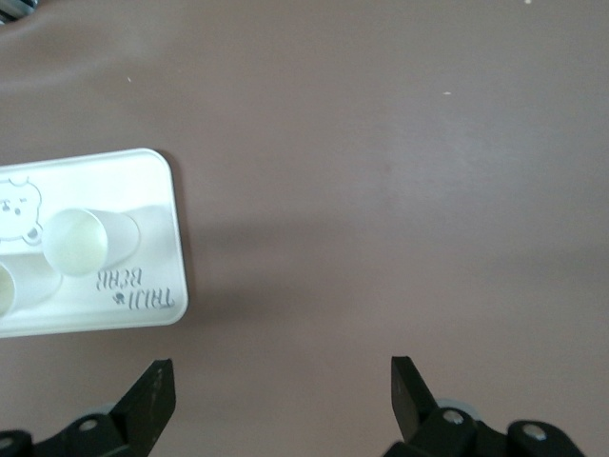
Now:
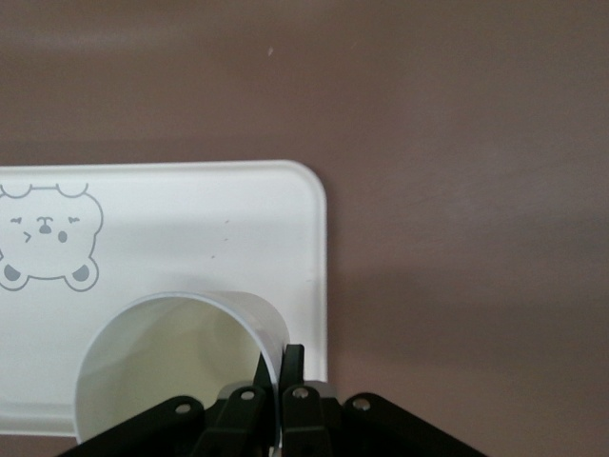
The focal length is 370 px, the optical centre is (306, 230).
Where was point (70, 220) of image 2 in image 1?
[21, 200]
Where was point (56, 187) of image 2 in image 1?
[9, 180]
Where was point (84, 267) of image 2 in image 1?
[33, 229]
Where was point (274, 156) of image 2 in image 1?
[139, 146]
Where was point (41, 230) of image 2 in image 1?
[3, 209]
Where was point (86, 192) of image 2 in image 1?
[28, 182]
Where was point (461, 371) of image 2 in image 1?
[267, 268]
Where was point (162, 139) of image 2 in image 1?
[70, 143]
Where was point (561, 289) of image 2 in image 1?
[320, 210]
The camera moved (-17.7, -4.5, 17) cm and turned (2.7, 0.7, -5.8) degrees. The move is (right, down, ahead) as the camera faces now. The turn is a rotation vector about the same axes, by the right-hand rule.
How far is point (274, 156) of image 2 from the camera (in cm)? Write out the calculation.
In image 1: (139, 146)
Lens distortion: small
Without the rotation = (139, 146) rotated by (-2.7, -0.7, 5.8) degrees = (144, 147)
Shift in x = 144 - 274 = -130 px
Pixels from centre = 144 - 306 = -162 px
Depth = (focal length * move right - pixels from centre * move ahead) / shift = (370 * (-17.7) - (-162) * 17) / (-130) = (-6549 - (-2754)) / (-130) = -3795 / (-130) = 29.2 cm
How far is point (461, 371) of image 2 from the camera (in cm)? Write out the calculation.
In image 1: (267, 268)
Lens distortion: small
Without the rotation = (267, 268) rotated by (-2.7, -0.7, 5.8) degrees = (258, 281)
Shift in x = 258 - 461 = -203 px
Pixels from centre = 258 - 306 = -48 px
Depth = (focal length * move right - pixels from centre * move ahead) / shift = (370 * (-17.7) - (-48) * 17) / (-203) = (-6549 - (-816)) / (-203) = -5733 / (-203) = 28.2 cm
